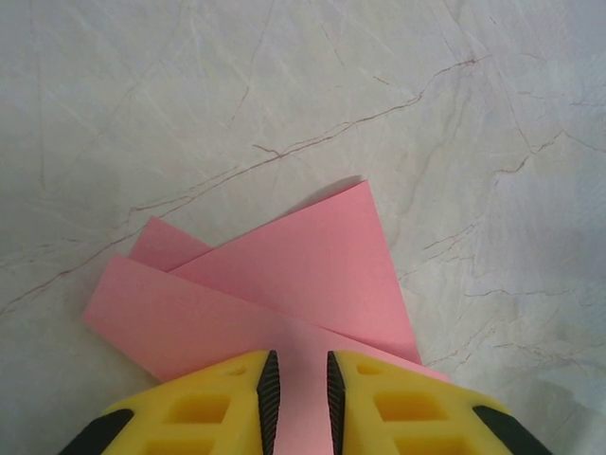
| the surface at [250, 138] to the surface at [424, 124] dist | 2.6in |
| the surface at [400, 186] distance from lens | 4.7in |
| depth reading for the surface at [457, 405] | 2.5in |
| the surface at [424, 124] range from camera | 5.0in |
| the surface at [101, 267] z-depth | 2.9in |
| lens-to-surface at [293, 176] distance | 3.8in |
